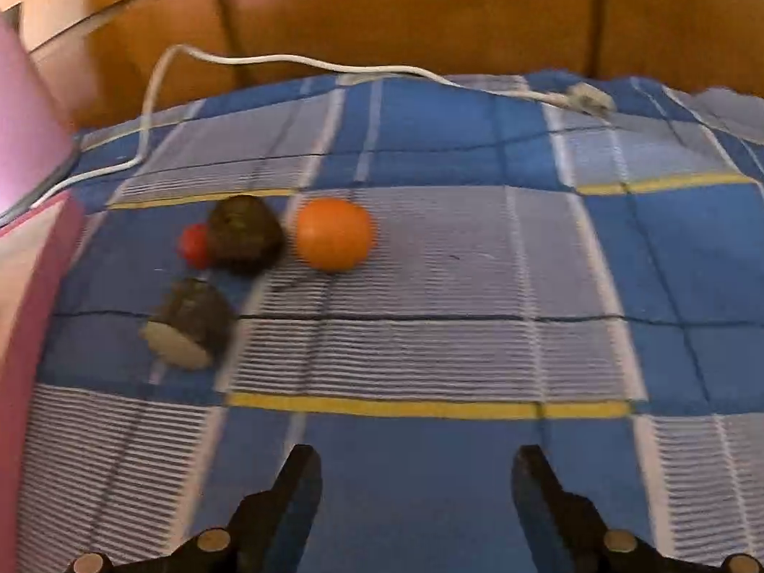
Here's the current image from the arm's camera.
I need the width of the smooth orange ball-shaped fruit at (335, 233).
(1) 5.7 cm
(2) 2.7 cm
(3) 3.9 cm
(3) 3.9 cm
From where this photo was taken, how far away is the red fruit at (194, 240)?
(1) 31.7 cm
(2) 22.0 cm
(2) 22.0 cm
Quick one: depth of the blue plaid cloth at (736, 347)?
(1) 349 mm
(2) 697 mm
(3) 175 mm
(3) 175 mm
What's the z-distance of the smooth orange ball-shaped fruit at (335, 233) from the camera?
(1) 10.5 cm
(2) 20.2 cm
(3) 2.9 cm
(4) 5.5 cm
(2) 20.2 cm
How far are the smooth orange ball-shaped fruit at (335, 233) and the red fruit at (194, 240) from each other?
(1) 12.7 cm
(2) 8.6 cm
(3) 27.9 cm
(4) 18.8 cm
(2) 8.6 cm
